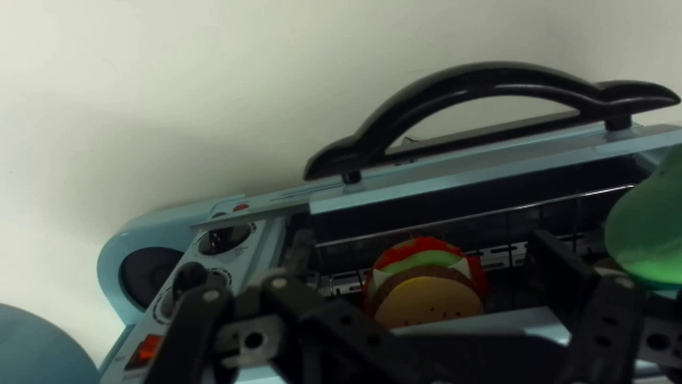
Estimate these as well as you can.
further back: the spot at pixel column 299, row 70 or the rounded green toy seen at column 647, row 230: the spot at pixel column 299, row 70
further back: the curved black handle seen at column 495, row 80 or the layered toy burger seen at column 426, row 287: the layered toy burger
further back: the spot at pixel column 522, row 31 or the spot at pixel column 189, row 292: the spot at pixel column 522, row 31
